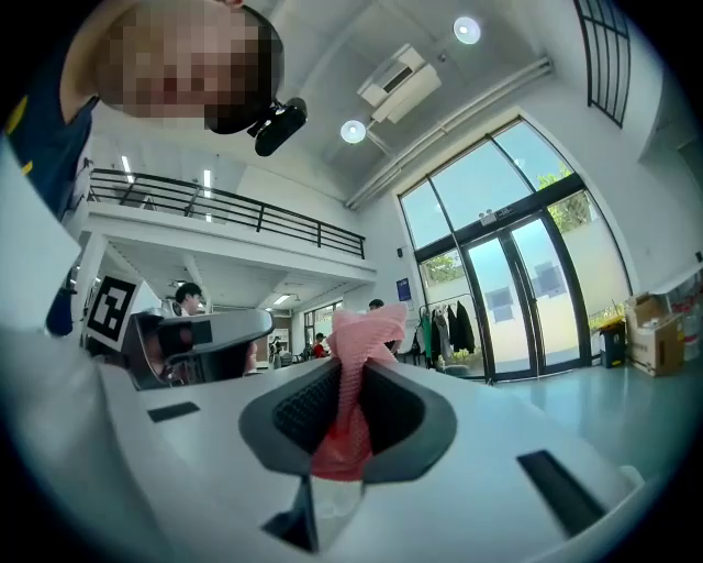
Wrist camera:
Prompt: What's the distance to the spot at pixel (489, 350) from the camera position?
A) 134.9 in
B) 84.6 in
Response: B

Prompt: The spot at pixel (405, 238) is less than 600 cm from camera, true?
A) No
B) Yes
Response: B

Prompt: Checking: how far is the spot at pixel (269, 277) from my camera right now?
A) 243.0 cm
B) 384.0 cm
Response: B

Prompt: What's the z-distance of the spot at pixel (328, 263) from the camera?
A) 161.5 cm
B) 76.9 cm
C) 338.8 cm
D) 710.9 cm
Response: C

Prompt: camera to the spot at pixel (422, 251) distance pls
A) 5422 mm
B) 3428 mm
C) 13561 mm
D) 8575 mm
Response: B

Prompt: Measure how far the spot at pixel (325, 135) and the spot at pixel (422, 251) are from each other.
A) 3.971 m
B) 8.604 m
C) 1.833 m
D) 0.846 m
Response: A

